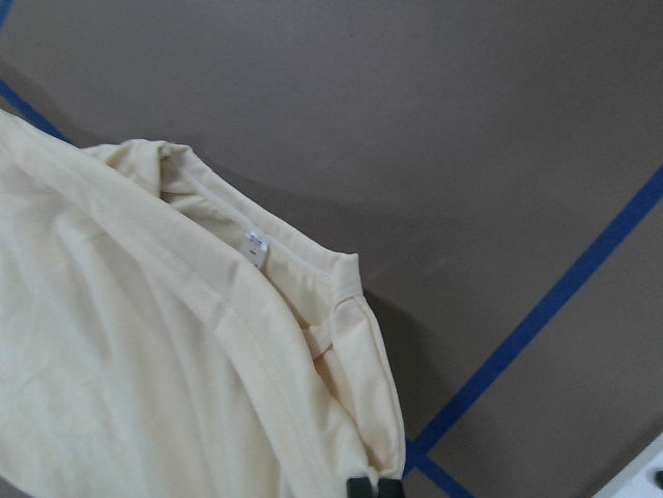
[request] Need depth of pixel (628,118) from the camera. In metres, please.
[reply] around 0.238 m
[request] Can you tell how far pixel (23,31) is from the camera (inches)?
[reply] around 13.7 in
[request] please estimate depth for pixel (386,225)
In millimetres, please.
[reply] around 278 mm
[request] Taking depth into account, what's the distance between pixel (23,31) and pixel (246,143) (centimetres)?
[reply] around 20.1 cm
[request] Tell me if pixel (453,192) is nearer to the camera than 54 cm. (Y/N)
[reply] Y
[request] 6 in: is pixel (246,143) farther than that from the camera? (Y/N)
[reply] Y
